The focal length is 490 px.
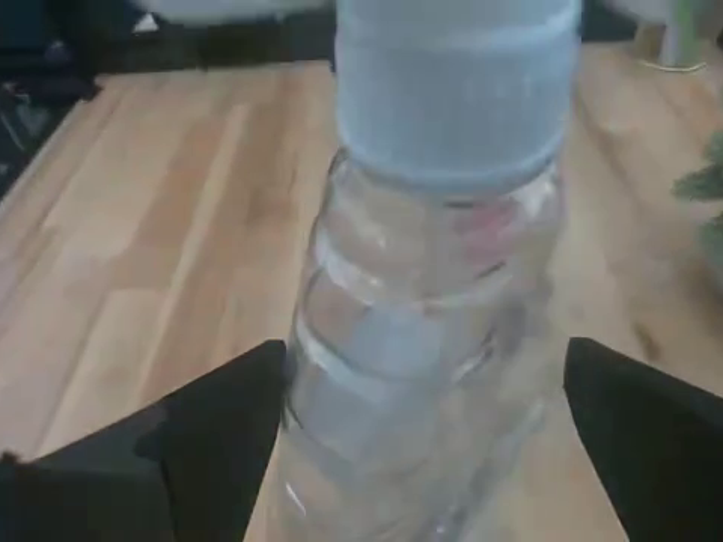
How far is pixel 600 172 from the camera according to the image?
39.9 cm

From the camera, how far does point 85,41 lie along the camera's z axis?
1.899 ft

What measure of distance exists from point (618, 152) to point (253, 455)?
0.43m

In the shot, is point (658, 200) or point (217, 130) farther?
point (217, 130)

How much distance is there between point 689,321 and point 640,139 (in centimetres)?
20.4

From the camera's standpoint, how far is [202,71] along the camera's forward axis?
0.59m

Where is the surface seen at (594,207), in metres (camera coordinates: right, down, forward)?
(0.181, -0.050, 0.372)

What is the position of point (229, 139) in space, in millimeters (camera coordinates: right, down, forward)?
(-128, -129, 482)

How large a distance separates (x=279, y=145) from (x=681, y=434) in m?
0.44

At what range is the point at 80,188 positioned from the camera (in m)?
0.45

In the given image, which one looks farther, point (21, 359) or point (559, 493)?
point (21, 359)

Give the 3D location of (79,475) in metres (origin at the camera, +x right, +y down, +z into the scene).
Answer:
(-0.025, 0.018, 0.044)

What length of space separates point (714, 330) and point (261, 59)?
0.53 m

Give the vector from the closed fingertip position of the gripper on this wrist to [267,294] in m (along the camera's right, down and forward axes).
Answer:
(-0.080, -0.003, 0.234)

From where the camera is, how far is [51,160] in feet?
1.59

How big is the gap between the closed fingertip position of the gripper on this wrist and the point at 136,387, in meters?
0.25

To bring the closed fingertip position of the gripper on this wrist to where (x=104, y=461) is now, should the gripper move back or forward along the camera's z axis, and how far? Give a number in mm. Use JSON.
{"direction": "back", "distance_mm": 52}

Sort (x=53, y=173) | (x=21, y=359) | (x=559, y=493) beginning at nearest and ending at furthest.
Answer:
1. (x=559, y=493)
2. (x=21, y=359)
3. (x=53, y=173)

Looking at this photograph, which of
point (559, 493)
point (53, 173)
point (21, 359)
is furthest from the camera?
point (53, 173)

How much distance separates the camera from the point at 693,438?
67 mm

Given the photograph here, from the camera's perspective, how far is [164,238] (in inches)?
15.40

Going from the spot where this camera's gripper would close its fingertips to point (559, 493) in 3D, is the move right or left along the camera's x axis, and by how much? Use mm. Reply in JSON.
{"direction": "right", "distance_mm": 84}

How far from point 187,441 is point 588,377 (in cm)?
7.3

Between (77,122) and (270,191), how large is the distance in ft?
0.88

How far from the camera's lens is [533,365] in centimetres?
28.6

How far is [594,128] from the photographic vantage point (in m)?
0.44

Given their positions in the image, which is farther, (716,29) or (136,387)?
(716,29)
